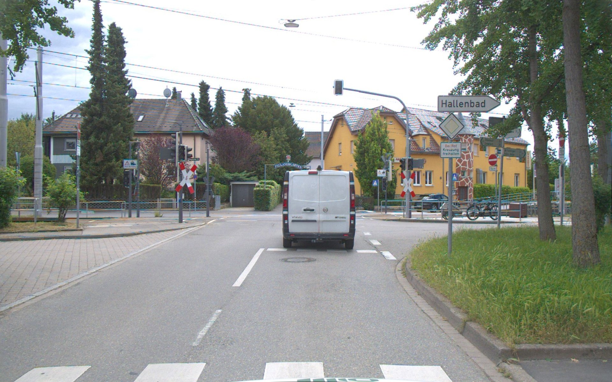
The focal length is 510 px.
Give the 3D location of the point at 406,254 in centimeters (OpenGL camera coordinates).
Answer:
(224, -149, -1204)

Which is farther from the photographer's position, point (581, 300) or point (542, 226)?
point (542, 226)

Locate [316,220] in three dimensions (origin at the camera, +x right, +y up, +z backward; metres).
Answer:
(0.13, -0.74, -12.32)

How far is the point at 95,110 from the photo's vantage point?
129 ft

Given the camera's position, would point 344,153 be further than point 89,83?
Yes

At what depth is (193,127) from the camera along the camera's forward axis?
182 ft

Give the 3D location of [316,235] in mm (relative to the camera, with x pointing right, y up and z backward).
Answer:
(131, -1074, -12286)

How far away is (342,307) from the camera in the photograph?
22.1 ft

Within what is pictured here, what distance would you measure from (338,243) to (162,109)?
158 feet

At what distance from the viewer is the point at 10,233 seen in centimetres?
1735

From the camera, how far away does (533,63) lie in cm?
1292

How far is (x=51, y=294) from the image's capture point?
786cm

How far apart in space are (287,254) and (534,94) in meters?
6.60

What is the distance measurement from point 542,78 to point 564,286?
7363 millimetres

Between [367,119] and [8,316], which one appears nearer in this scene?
[8,316]

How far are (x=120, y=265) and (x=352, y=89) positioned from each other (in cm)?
1718

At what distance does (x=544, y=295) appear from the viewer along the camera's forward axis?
5070mm

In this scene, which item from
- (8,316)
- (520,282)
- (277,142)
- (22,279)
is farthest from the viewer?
(277,142)

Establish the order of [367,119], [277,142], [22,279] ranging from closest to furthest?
[22,279]
[367,119]
[277,142]

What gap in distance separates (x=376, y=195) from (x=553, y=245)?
42.5 metres

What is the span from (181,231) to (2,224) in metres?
5.93

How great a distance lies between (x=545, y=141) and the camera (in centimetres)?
1275

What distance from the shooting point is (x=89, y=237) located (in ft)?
55.3
